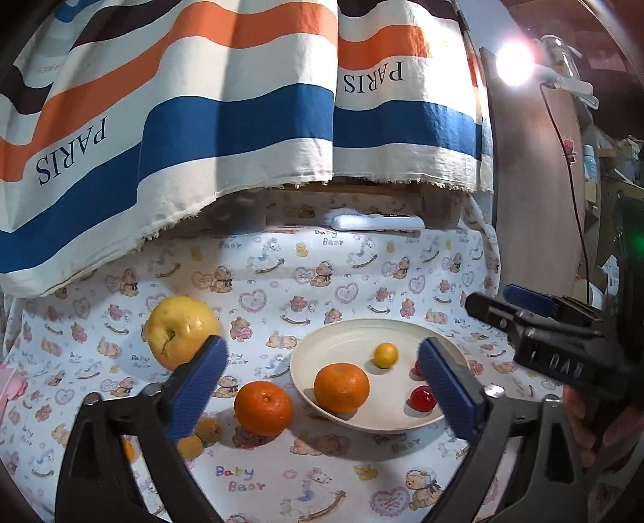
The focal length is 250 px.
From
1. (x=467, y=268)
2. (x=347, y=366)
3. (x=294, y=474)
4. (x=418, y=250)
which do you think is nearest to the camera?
(x=294, y=474)

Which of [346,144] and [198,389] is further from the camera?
[346,144]

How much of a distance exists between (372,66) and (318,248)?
1.007 ft

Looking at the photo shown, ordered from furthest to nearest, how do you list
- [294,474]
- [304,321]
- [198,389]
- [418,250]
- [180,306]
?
[418,250]
[304,321]
[180,306]
[294,474]
[198,389]

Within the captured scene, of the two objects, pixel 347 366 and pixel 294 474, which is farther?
pixel 347 366

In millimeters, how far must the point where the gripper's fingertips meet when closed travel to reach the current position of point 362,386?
101

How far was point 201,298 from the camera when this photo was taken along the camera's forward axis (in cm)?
29.2

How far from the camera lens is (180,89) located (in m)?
0.15

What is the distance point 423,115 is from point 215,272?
33.9 centimetres

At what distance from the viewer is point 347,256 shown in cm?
33.5

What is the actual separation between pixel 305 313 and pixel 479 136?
39.2 cm

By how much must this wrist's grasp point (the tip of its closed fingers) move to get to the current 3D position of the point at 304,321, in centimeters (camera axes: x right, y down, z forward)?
(-2.3, 4.0, 21.3)

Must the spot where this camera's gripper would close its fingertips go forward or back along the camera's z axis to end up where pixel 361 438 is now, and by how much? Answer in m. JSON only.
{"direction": "forward", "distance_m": 0.044}

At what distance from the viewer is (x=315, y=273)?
330 mm

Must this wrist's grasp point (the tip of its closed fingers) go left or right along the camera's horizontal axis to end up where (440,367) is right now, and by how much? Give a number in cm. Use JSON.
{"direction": "right", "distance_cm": 4.5}

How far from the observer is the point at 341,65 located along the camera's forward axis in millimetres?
294

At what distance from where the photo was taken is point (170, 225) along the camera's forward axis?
183 millimetres

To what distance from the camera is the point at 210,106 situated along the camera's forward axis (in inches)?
7.50

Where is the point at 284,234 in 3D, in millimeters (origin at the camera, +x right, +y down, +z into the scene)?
(-46, -44, 312)

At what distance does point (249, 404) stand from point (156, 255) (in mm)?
213

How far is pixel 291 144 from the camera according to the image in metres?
0.22

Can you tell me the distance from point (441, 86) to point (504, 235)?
30.9 cm

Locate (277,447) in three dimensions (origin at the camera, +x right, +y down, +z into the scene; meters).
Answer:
(-0.036, 0.149, 0.164)

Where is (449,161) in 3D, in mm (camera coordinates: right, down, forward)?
(177, -147, 283)

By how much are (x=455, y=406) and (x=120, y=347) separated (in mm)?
382

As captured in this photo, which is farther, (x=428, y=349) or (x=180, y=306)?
(x=180, y=306)

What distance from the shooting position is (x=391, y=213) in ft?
1.54
